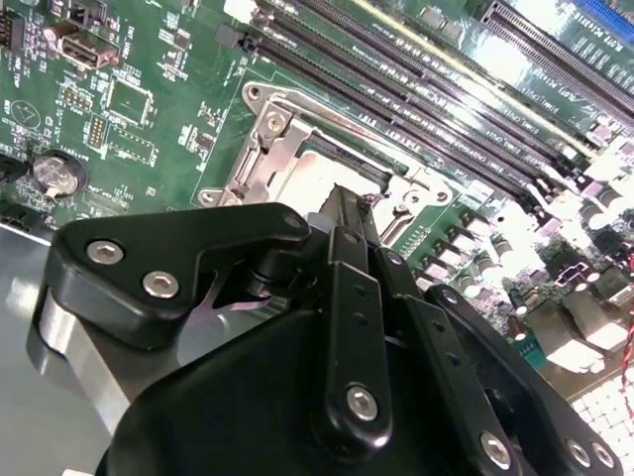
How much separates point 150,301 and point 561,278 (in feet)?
0.631

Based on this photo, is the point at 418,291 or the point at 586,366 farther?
the point at 586,366

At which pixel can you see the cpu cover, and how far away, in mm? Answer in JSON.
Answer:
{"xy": [282, 150], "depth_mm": 164}

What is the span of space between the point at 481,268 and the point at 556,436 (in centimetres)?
12.2

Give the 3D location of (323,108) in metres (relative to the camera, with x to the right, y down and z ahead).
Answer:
(0.003, -0.052, 0.159)

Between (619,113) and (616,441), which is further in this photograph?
(616,441)

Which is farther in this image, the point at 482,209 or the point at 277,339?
the point at 482,209

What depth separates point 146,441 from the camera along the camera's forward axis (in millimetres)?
51

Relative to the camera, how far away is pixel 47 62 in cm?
15.6

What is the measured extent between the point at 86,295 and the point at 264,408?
1.42 inches

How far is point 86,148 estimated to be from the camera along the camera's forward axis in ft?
0.581

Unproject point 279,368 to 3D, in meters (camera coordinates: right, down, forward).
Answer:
(-0.007, 0.024, 0.071)

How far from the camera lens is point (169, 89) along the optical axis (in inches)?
6.28

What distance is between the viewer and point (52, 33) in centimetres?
13.8

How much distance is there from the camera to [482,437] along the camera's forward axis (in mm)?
65

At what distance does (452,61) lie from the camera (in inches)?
5.70

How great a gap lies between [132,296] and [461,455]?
6.1 centimetres

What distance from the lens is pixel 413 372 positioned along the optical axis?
84mm
